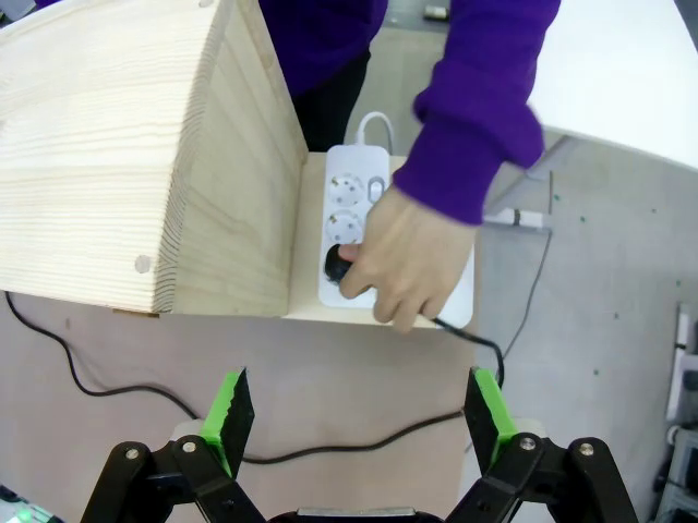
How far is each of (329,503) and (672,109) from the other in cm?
88.7

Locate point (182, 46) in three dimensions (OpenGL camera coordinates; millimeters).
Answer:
(-84, 112, -164)

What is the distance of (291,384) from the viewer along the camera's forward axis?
18.68 inches

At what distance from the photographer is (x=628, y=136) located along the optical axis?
519 mm

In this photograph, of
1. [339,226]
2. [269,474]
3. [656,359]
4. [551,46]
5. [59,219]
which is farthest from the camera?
[656,359]

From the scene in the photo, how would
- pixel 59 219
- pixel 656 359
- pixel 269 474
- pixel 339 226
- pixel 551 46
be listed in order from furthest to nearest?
pixel 656 359, pixel 551 46, pixel 269 474, pixel 339 226, pixel 59 219

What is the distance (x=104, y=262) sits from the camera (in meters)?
0.152

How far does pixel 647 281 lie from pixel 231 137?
5.790ft

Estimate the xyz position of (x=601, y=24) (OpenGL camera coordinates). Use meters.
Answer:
(0.490, 0.479, -0.549)

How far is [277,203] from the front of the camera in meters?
0.358

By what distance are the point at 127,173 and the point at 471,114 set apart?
23.1 cm

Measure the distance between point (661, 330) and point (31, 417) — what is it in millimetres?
2076

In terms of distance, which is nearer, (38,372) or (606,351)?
(38,372)

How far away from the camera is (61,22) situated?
0.568 ft

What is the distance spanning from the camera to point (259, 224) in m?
0.299

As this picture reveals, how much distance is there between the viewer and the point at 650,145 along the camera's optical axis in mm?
516

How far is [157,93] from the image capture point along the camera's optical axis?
16.1cm

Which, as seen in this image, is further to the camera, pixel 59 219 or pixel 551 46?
pixel 551 46

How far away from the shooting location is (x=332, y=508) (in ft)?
1.482

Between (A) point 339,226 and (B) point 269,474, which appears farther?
(B) point 269,474

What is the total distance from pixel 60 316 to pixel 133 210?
504 mm

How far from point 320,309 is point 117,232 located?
0.294 m

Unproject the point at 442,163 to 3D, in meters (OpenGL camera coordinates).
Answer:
(0.071, 0.081, -0.291)
